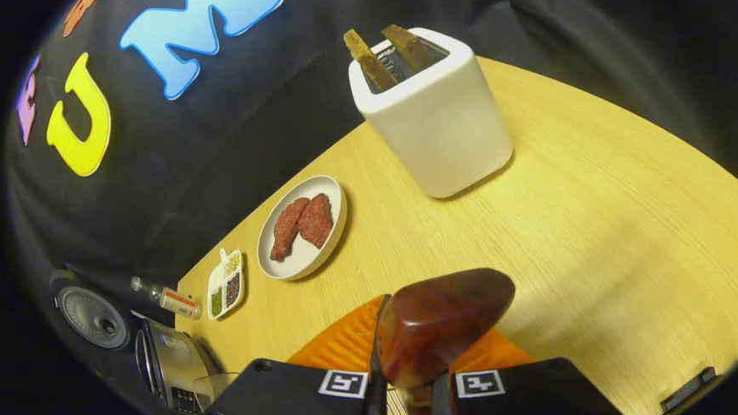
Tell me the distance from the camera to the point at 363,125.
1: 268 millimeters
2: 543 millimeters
2
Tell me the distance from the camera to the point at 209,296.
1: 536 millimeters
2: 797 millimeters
1
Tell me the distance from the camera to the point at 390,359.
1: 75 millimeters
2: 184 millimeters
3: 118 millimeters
1
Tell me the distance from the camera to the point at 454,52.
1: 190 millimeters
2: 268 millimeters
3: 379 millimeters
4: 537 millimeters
1
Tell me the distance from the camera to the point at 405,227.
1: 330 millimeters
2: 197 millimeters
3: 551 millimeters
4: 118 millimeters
1
